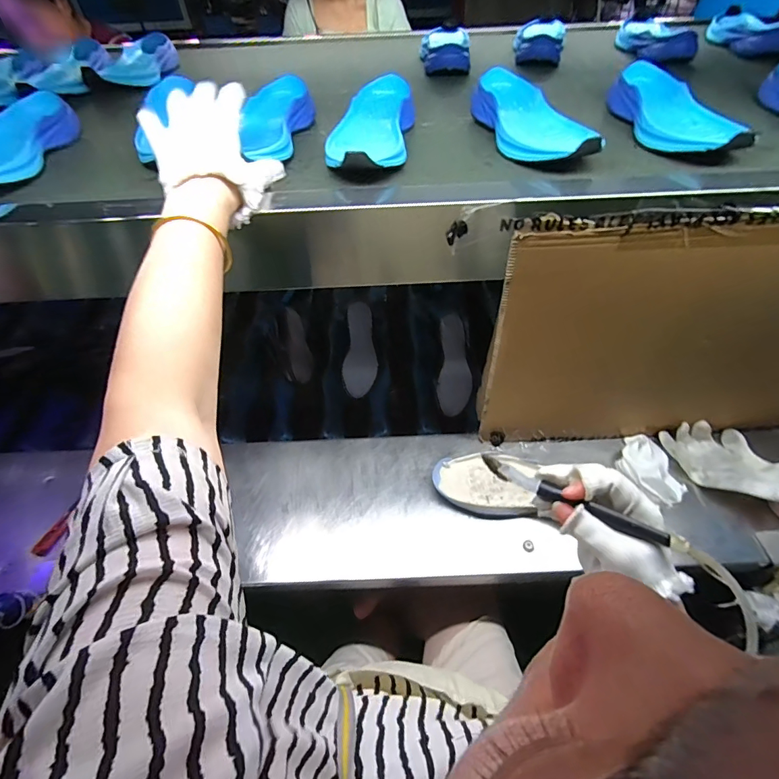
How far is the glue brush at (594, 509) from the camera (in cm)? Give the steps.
Edge pixels: (485, 464), (686, 552)
Physical size across the line of sight ≈ 18.7 cm
Size in the image = √((686 − 485)² + (552 − 464)²) = 219 px
Focal length ≈ 410 px
Distance = focal length × physical size ÷ size in the image = 410 × 18.7 ÷ 219 = 35.0 cm
